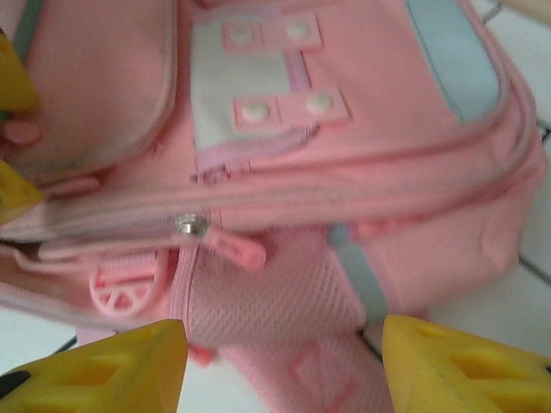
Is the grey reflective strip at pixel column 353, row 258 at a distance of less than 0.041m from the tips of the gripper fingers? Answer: no
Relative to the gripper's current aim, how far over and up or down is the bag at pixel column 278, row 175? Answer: left: 0.001m, up: 0.014m
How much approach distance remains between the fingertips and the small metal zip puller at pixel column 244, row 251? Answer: 0.064m
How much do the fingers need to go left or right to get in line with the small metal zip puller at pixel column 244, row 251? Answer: left: 0.017m
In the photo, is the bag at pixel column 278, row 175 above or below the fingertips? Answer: above
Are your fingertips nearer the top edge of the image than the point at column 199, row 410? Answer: yes
